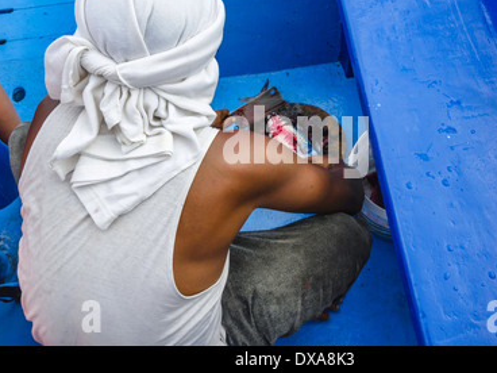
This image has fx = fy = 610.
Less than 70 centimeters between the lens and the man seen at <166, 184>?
No.
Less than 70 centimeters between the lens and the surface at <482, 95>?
No.
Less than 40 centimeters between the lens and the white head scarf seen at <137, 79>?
No.
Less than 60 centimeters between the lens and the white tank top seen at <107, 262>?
No.
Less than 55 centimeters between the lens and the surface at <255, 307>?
No.
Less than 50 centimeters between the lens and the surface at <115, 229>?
No.
